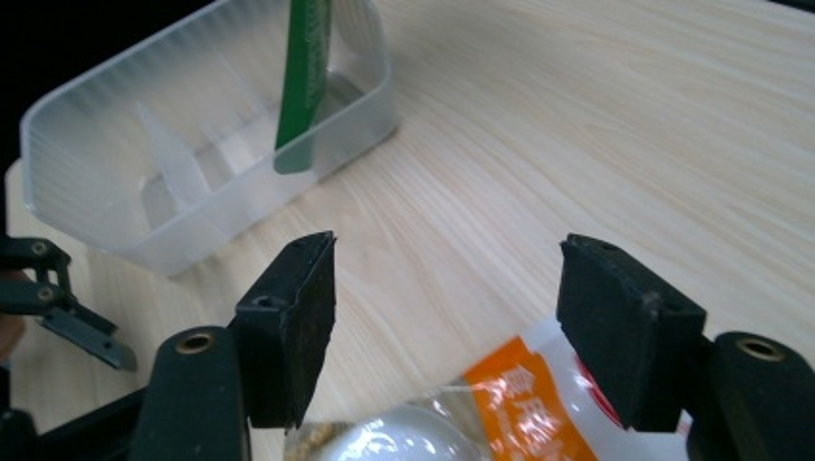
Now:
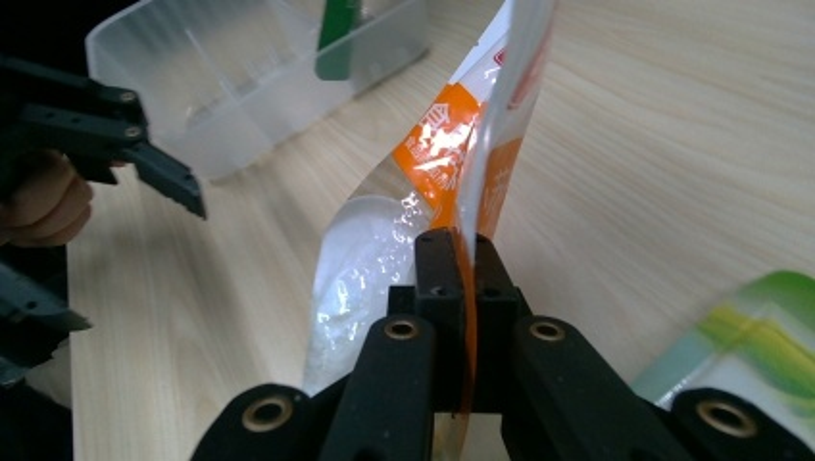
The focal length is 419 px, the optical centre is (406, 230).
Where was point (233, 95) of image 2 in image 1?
[191, 160]
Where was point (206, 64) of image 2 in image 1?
[160, 130]
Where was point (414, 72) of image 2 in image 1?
[381, 154]
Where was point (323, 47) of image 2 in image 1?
[281, 145]
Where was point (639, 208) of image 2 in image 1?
hidden
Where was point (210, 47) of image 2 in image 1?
[164, 113]
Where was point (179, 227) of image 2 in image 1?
[132, 328]
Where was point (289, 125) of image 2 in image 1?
[248, 217]
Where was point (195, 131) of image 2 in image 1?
[144, 240]
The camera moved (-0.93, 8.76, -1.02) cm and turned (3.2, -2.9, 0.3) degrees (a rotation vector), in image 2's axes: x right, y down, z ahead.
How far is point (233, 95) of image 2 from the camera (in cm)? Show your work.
Match in image 1: (191, 160)
Lens distortion: small
Corrected for the turn = (191, 160) rotated by (-3.2, 2.9, -0.3) degrees = (218, 186)
Parallax in y = 186 - 95 = 91 px
Pixels from centre = 186 - 230 = -44 px
Depth = (focal length · move down - pixels from centre · move ahead) / parallax = (419 · 8.76 - (-44) · (-1.02)) / 91 = (3670.44 - 44.88) / 91 = 3625.56 / 91 = 39.8 cm
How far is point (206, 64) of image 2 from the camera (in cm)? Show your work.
Match in image 1: (160, 130)
Lens distortion: small
Corrected for the turn = (160, 130) rotated by (-3.2, 2.9, -0.3) degrees = (190, 158)
Parallax in y = 158 - 64 = 94 px
Pixels from centre = 158 - 230 = -72 px
Depth = (focal length · move down - pixels from centre · move ahead) / parallax = (419 · 8.76 - (-72) · (-1.02)) / 94 = (3670.44 - 73.44) / 94 = 3597 / 94 = 38.3 cm
